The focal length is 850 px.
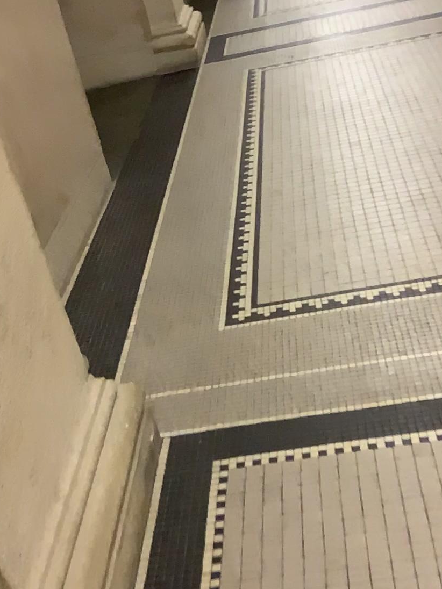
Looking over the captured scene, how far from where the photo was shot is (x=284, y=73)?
485 centimetres

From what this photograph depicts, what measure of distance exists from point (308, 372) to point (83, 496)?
80cm

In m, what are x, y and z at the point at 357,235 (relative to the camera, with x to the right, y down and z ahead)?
(0.47, -0.21, 2.94)

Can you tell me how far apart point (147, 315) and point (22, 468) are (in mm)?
1237

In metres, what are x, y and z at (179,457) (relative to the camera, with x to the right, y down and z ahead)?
(-0.10, 0.40, 2.11)

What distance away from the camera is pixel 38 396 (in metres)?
1.67

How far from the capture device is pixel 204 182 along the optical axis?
365cm

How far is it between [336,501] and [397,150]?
2.03 meters

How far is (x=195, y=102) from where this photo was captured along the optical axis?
469cm

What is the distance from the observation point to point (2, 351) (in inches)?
60.7

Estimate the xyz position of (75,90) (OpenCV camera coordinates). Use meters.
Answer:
(-0.58, -0.82, 3.45)

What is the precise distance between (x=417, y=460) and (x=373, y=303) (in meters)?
0.71

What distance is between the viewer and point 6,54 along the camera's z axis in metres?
2.91

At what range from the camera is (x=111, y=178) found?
12.8 feet

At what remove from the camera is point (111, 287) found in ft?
9.80

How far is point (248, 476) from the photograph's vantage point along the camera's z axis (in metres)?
1.99
